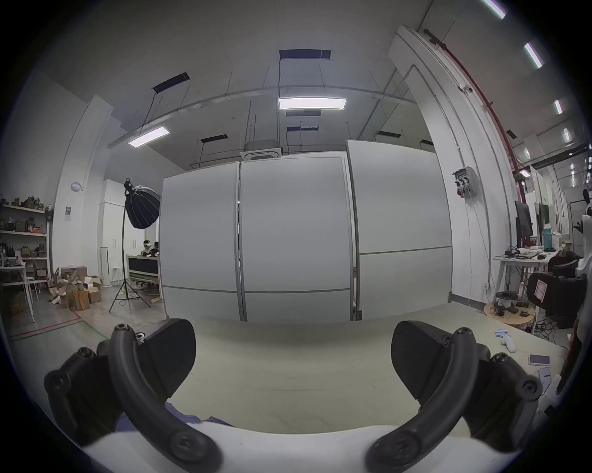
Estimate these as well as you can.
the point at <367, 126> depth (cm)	577
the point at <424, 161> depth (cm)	150
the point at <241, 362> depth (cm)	63
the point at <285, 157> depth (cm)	154
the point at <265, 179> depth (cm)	154
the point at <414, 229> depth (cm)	146
